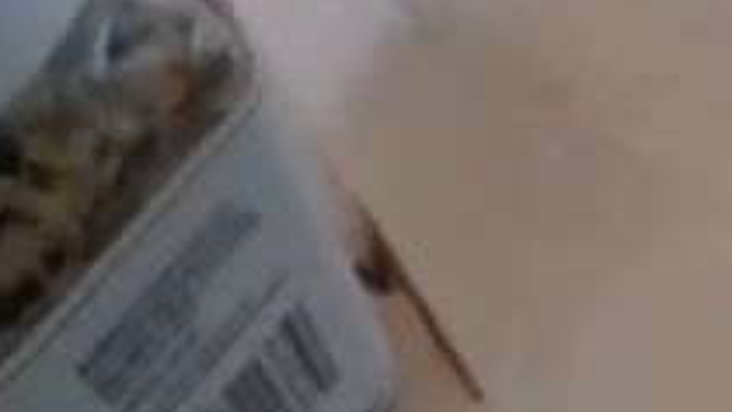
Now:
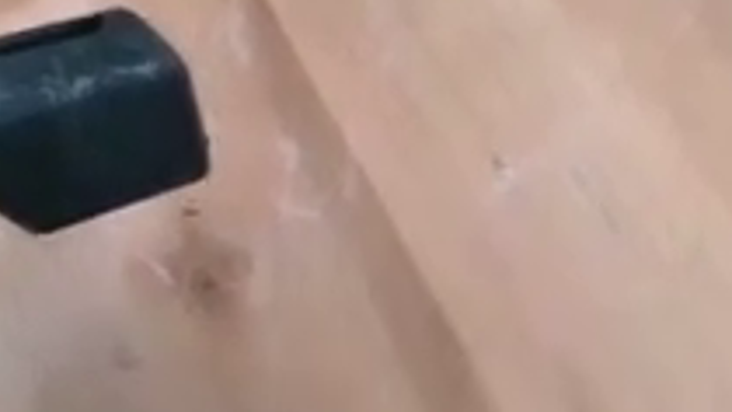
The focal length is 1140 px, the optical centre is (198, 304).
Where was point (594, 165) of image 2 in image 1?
out of view
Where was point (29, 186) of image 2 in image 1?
moved
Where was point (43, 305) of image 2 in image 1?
out of view
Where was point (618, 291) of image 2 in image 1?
out of view
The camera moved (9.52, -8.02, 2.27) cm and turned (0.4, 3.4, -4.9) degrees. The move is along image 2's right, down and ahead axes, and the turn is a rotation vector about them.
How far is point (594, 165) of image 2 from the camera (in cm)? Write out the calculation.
Match in image 1: out of view, so can't triangulate
Depth by eye ≈ 17.4 cm
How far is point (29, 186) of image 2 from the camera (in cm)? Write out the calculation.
Match in image 1: it moved, so can't triangulate
Depth by eye ≈ 11.0 cm
